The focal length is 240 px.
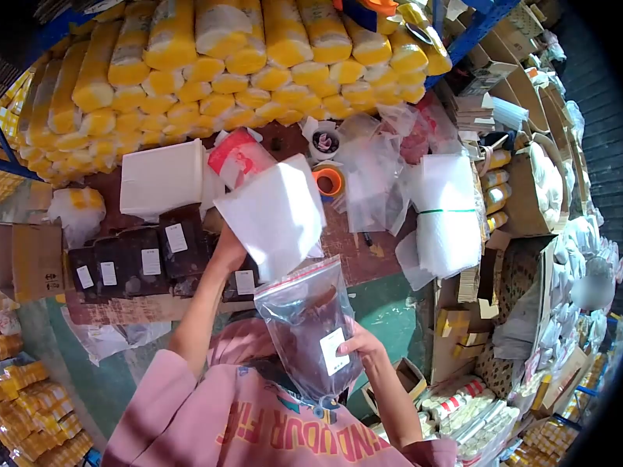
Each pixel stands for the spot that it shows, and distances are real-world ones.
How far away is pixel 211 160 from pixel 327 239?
1.400ft

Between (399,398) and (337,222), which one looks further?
(337,222)

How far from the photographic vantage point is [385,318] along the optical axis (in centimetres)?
150.1

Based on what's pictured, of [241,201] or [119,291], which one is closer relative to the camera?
[241,201]

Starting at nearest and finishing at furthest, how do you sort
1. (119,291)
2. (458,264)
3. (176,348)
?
(176,348) < (119,291) < (458,264)

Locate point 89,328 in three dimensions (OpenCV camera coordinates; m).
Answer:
(-1.111, 0.511, 0.757)

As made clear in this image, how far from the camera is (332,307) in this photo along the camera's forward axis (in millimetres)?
370

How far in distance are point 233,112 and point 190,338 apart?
21.78 inches

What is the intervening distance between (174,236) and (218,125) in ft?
1.12

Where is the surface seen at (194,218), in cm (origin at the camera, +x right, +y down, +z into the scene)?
(-28.7, -3.6, 54.1)

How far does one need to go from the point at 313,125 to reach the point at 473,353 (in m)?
1.94

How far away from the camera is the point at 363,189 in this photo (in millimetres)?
720

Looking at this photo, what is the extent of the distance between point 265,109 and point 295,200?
0.31 meters

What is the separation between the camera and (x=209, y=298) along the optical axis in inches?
14.03

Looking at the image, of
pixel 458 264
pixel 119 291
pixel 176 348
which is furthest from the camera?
pixel 458 264

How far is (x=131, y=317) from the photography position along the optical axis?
2.006 ft

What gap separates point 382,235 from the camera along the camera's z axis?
75.9 centimetres

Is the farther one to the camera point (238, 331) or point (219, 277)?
point (238, 331)

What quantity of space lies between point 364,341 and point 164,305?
62.4 centimetres

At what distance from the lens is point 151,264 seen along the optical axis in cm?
52.4

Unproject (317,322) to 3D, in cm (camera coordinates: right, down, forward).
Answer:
(1.1, 13.2, 34.1)

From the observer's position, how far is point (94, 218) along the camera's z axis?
0.55 metres

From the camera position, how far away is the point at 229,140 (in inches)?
25.77
